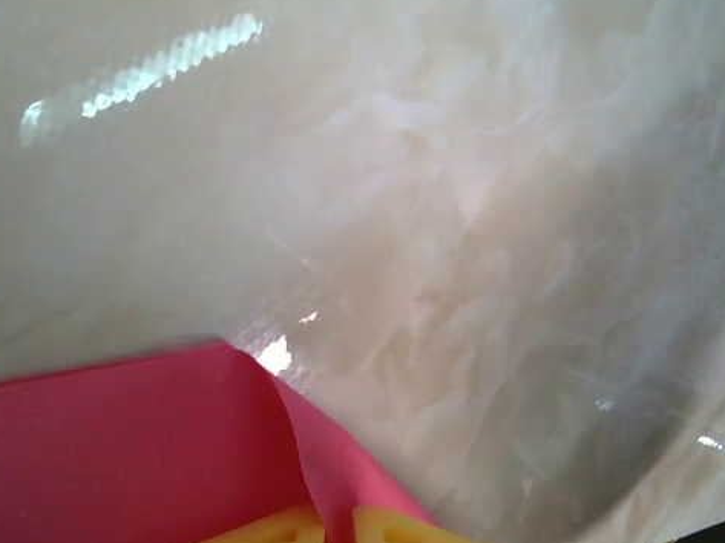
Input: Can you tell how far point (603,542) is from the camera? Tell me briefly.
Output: Point (603,542) sits about 17.1cm away.
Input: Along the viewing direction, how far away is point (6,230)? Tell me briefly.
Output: 6.1cm, roughly.
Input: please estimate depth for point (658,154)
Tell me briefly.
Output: About 14.1cm.
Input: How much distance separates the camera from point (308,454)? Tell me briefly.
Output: Roughly 8.5cm.
